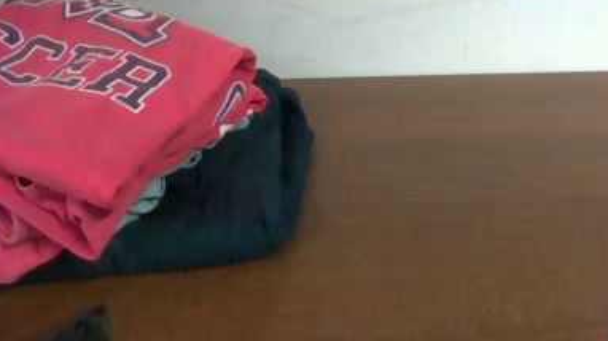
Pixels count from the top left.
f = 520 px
How far are the pincers' tips from the red fabric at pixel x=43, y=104?
Answer:
roughly 274 mm
I need the approach-axis distance from the fingertips to the navy garment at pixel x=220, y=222.
Answer:
Around 211 mm forward.
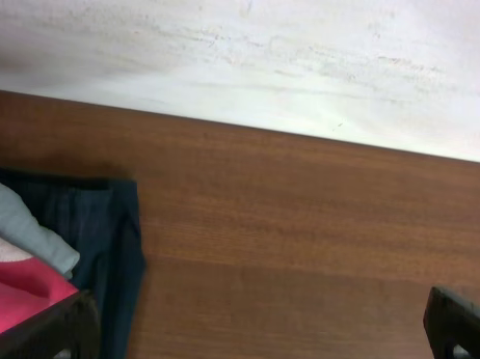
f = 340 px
How far are the pincers' tips from the navy garment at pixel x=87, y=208?
Answer:
roughly 241 mm
